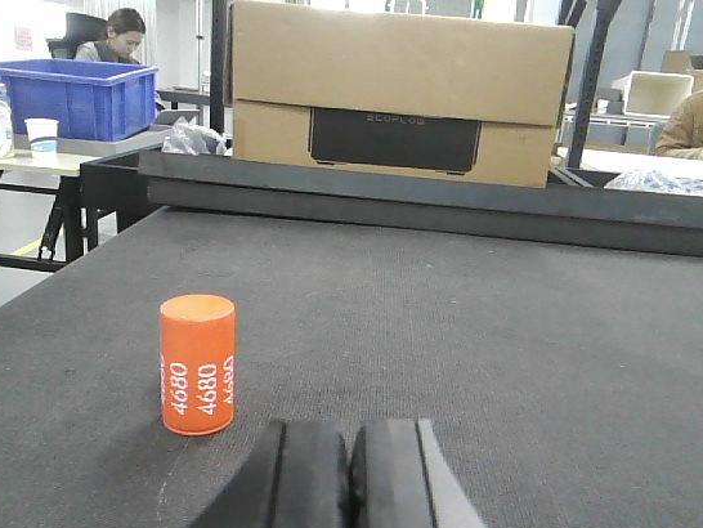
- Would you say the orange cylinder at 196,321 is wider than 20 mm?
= yes
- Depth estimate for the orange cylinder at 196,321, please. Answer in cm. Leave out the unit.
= 36.9
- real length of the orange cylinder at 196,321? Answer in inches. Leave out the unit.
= 3.4
